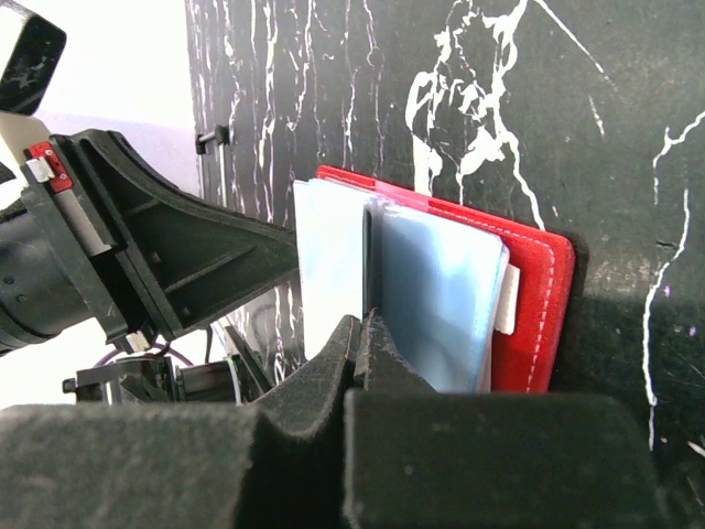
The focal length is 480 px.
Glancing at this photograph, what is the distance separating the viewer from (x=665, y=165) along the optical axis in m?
0.088

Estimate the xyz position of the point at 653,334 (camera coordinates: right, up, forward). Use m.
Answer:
(0.062, -0.014, 0.093)

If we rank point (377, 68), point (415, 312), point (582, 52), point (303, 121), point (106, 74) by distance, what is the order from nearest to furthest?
1. point (582, 52)
2. point (415, 312)
3. point (377, 68)
4. point (303, 121)
5. point (106, 74)

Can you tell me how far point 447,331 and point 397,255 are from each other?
0.110ft

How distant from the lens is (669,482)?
9.3cm

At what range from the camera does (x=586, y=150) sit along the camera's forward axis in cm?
10.4

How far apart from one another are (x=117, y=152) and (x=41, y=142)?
0.092 feet

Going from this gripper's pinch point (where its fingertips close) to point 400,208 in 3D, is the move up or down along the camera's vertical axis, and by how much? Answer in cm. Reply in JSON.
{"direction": "up", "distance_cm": 3.7}

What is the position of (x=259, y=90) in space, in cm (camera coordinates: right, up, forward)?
(-6.6, 12.4, 34.7)

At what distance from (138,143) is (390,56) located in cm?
59.8

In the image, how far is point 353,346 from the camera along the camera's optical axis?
114 mm

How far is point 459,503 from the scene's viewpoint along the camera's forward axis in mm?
29

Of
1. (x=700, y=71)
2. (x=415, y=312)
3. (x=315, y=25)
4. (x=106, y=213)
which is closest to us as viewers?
(x=700, y=71)

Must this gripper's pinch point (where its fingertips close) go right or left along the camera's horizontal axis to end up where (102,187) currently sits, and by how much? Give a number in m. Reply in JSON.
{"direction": "left", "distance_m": 0.109}

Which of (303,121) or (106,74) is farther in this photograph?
(106,74)

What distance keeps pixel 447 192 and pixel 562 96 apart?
0.167ft

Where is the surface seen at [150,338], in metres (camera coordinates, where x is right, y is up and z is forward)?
(-0.090, -0.033, 0.219)

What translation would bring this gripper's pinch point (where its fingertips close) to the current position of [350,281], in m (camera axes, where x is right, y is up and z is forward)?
(-0.003, 0.013, 0.034)

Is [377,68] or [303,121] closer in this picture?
[377,68]

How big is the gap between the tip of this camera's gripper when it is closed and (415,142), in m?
0.068

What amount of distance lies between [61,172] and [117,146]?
0.121 ft

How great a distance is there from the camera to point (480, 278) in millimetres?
125

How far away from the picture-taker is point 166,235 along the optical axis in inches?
8.87

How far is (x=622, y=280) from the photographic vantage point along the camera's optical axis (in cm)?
9.9

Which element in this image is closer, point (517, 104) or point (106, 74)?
point (517, 104)

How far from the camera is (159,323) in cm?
22.6
